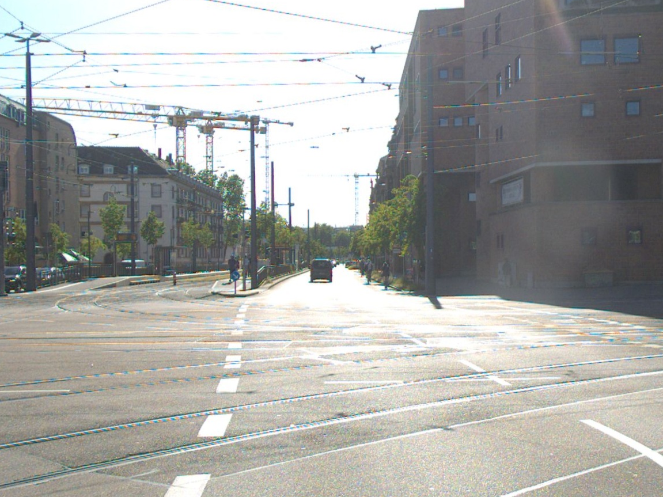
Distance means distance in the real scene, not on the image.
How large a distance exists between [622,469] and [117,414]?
5720mm

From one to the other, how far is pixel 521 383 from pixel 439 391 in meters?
1.20

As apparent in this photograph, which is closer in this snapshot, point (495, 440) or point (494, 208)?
point (495, 440)

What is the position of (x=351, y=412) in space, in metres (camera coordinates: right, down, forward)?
(0.22, 1.68, 10.05)

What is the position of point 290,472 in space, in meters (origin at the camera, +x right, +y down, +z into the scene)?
(-0.31, 1.61, 7.05)

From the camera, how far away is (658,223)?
160 feet

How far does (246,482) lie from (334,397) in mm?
4307

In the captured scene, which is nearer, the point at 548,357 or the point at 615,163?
the point at 548,357

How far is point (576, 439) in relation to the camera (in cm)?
770

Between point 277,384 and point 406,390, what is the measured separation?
6.19ft

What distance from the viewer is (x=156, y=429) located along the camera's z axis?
367 inches

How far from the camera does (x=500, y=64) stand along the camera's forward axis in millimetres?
58895

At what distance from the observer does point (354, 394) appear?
37.0 ft

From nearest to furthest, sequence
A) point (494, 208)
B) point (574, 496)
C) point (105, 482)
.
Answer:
point (574, 496) → point (105, 482) → point (494, 208)

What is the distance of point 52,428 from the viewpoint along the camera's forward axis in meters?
9.58

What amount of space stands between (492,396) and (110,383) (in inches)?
214

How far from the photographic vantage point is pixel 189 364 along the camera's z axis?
1527 centimetres

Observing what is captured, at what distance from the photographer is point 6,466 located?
25.9 ft

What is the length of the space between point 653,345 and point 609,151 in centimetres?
3539

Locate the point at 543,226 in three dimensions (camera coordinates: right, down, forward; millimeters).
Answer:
(11618, -1189, 50221)

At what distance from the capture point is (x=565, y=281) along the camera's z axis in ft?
164

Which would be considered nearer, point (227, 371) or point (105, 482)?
point (105, 482)

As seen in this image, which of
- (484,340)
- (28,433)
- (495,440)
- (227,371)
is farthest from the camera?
(484,340)
